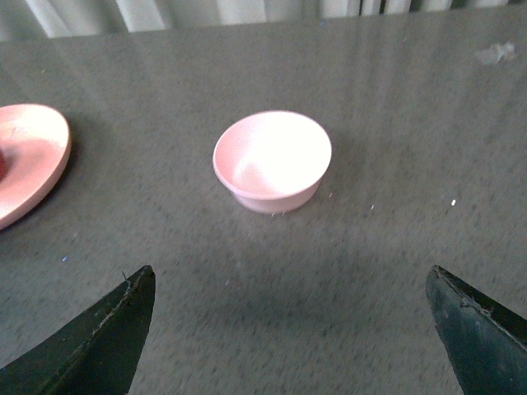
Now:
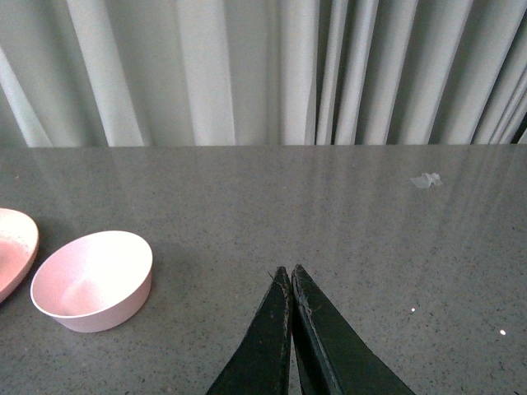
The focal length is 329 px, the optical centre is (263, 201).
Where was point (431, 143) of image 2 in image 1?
[511, 3]
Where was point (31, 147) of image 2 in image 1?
[51, 38]
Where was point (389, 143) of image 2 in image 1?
[454, 7]
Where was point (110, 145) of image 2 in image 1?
[130, 30]
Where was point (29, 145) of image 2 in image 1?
[48, 35]
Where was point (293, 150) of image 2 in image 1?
[333, 24]
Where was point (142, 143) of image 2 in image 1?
[163, 26]
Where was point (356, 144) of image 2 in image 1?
[412, 11]
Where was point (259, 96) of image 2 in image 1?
out of view
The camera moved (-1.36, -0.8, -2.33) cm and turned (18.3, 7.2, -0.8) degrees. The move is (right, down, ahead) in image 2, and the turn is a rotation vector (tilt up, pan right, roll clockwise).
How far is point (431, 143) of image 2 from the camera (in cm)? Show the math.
Same point in image 1: (511, 3)
Lens distortion: small
With the camera's turn undone = (511, 3) rotated by (-18.3, -7.2, 0.8) degrees = (430, 138)
Parallax in y = 138 - 143 = -5 px, too small to triangulate
Depth by eye ≈ 72.5 cm
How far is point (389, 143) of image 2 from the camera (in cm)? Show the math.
Same point in image 1: (454, 7)
Lens distortion: small
With the camera's turn undone = (454, 7) rotated by (-18.3, -7.2, 0.8) degrees = (386, 138)
Parallax in y = 138 - 143 = -5 px, too small to triangulate
Depth by eye ≈ 71.8 cm
